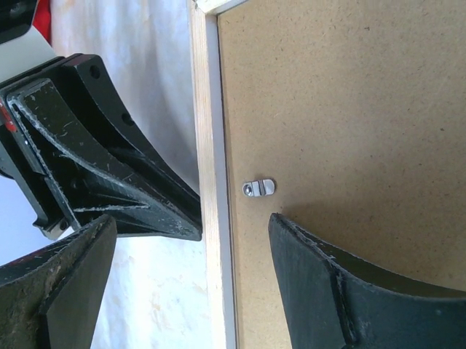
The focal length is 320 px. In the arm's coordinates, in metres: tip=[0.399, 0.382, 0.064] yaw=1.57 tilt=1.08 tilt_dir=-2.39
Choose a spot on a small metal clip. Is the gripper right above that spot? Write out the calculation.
Small metal clip: pixel (258, 188)
Where the gripper would land: (240, 209)
Offset right in the picture: about 0.013 m
Offset up in the picture: about 0.013 m
Picture right, in the arm's axes = (cos(yaw), sin(yaw)) = (cos(1.57), sin(1.57)) = (0.001, 1.000)
Picture up, in the arm's axes = (-sin(yaw), cos(yaw)) = (-1.000, 0.001)
Move = offset right * picture right + offset up * picture up = 0.013 * (0.001, 1.000) + 0.013 * (-1.000, 0.001) = (-0.013, 0.013) m
Target = tip + move = (0.399, 0.382) + (-0.013, 0.013) = (0.386, 0.395) m
Distance to move = sqrt((-0.013)^2 + 0.013^2) = 0.018 m
Lined up (within 0.02 m)? 0.018 < 0.02, so yes
